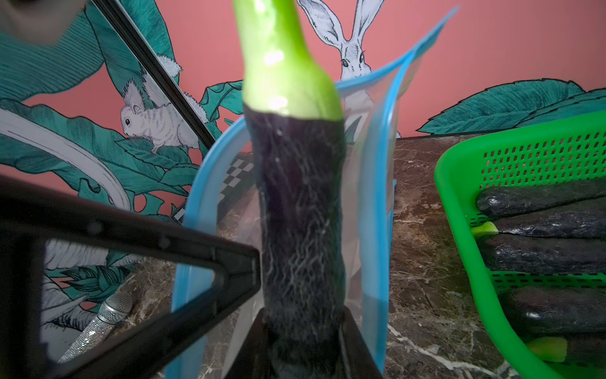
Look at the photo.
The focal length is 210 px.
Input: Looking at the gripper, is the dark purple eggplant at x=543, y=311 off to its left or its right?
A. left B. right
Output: B
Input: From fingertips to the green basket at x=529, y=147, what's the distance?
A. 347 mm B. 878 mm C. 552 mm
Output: A
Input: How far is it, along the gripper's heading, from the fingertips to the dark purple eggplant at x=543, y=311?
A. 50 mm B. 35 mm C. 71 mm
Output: C
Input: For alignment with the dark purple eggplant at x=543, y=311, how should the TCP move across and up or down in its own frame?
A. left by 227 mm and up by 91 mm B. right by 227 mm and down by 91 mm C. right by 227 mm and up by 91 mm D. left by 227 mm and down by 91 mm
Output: B
